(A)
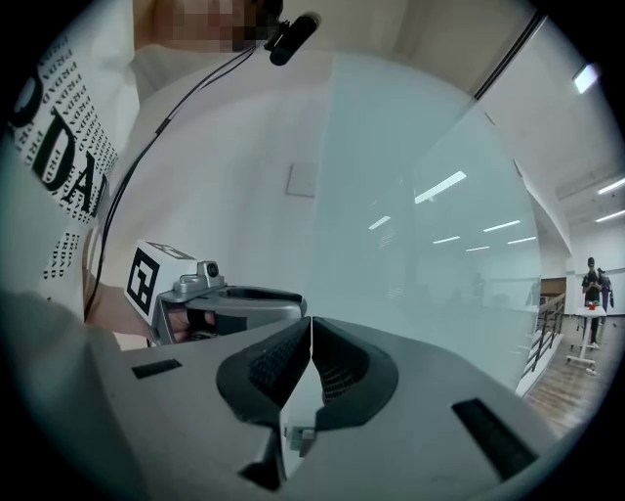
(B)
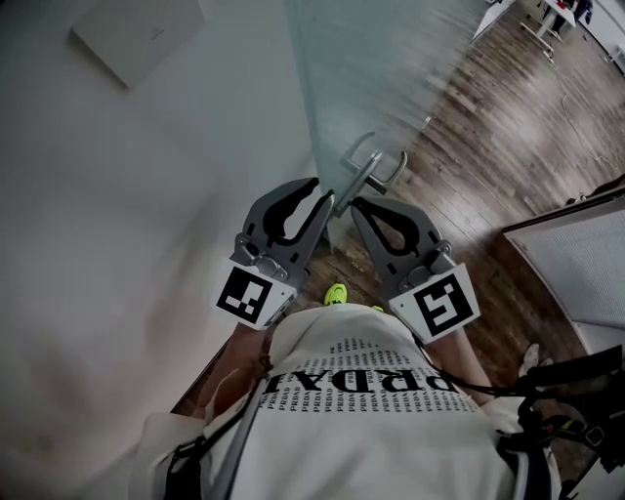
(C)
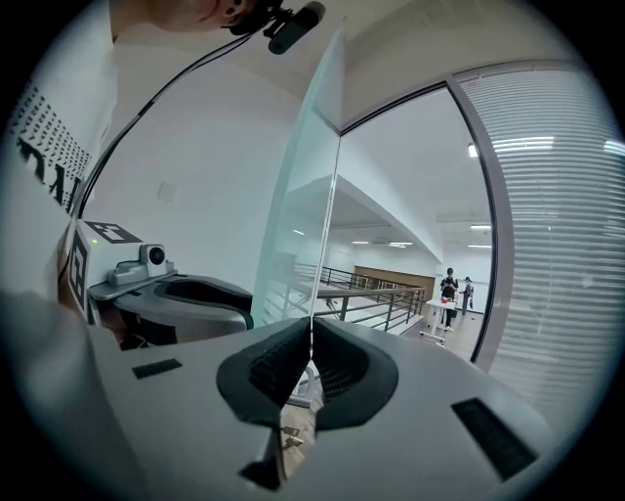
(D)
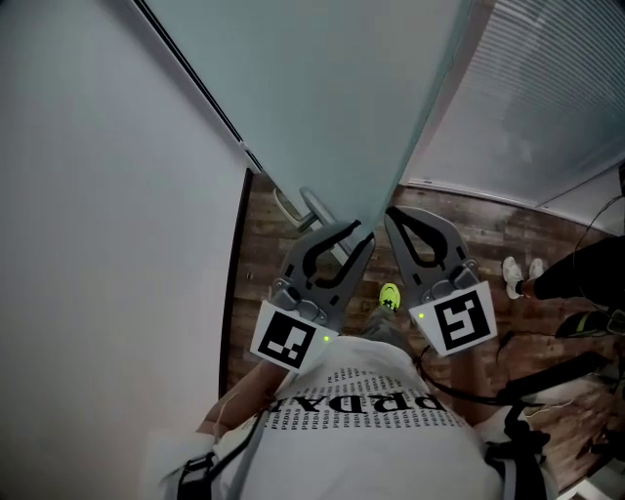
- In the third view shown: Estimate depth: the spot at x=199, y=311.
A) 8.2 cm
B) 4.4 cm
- A) 8.2 cm
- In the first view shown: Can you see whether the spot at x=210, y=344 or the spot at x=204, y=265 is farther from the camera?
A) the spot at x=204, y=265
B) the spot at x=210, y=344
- A) the spot at x=204, y=265
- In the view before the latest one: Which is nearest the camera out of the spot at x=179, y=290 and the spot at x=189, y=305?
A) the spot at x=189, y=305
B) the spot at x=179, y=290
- A) the spot at x=189, y=305
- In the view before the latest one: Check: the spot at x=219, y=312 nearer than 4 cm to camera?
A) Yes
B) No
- B) No
